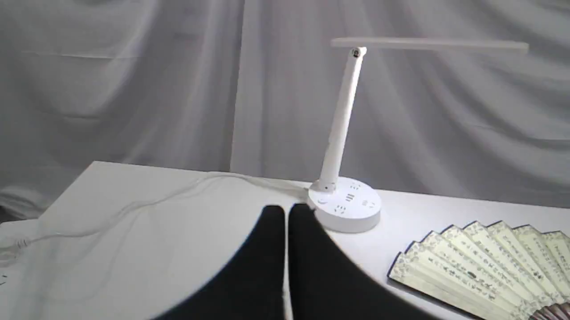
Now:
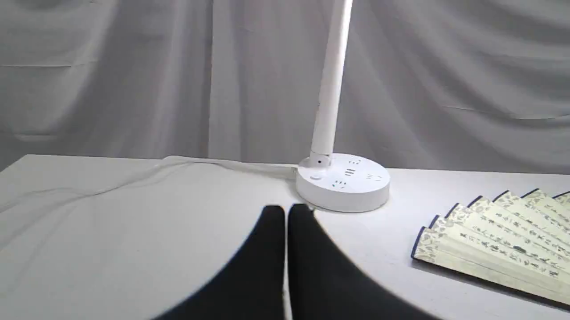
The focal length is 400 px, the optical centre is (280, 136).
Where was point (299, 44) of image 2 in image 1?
[320, 53]
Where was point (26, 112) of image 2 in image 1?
[72, 96]
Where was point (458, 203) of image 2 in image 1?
[433, 231]
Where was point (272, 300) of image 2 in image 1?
on the gripper
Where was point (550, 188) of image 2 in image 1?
[514, 220]
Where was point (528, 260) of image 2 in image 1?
[475, 284]
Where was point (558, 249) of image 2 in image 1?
[502, 276]
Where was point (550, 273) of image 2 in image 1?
[489, 296]
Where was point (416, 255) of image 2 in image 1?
[390, 275]
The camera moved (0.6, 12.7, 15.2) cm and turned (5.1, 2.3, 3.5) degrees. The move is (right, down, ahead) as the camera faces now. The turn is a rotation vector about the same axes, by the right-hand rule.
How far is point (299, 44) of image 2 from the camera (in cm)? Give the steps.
In image 1: (320, 53)
Lens distortion: small
With the camera's turn undone = (320, 53) rotated by (-5.1, -2.3, -3.5) degrees = (299, 88)
Shift in y = 88 - 44 = 44 px
Pixels from centre = 88 - 136 = -48 px
Depth = (focal length * move down - pixels from centre * move ahead) / shift = (400 * 12.7 - (-48) * 15.2) / 44 = (5080 - (-729.6)) / 44 = 5809.6 / 44 = 132.0 cm
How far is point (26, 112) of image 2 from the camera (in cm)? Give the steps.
In image 1: (72, 96)
Lens distortion: small
With the camera's turn undone = (72, 96) rotated by (-5.1, -2.3, -3.5) degrees = (51, 145)
Shift in y = 145 - 112 = 33 px
Pixels from centre = 145 - 136 = 9 px
Depth = (focal length * move down - pixels from centre * move ahead) / shift = (400 * 12.7 - 9 * 15.2) / 33 = (5080 - 136.8) / 33 = 4943.2 / 33 = 149.8 cm
